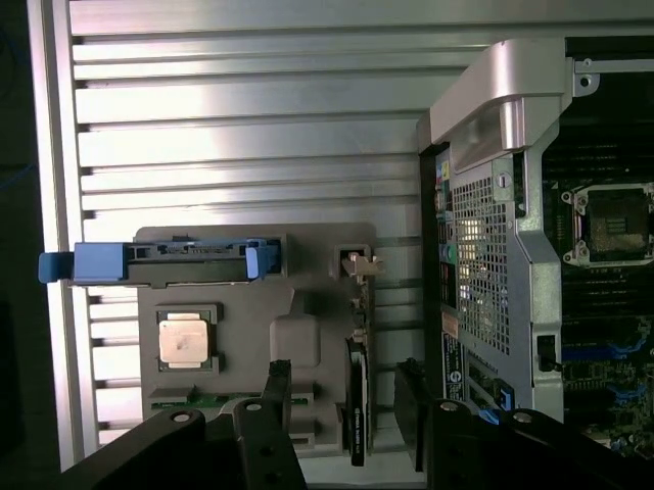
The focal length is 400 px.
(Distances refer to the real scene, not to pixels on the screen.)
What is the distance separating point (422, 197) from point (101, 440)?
1.236 ft

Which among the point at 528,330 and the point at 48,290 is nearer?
the point at 528,330

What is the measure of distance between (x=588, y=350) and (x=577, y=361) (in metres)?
0.014

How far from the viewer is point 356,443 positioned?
307 millimetres

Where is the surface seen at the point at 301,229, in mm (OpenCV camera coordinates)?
(-22, -19, 372)

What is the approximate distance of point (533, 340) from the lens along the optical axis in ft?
0.702

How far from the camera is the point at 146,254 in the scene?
220mm

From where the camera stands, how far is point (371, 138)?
14.79 inches

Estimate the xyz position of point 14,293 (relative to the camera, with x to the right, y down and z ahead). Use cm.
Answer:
(-93.9, 13.2, 119.9)

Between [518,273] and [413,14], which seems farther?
[413,14]

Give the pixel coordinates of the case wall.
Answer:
[491,205]

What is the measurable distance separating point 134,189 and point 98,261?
18.0 cm

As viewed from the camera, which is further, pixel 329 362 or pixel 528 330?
pixel 329 362

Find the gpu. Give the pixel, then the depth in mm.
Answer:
(356, 394), 302 mm

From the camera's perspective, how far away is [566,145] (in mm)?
360

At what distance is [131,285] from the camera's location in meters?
0.222

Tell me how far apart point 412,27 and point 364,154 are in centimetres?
12.7

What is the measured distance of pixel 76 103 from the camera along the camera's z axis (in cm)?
36.8

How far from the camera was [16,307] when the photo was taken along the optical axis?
3.937ft
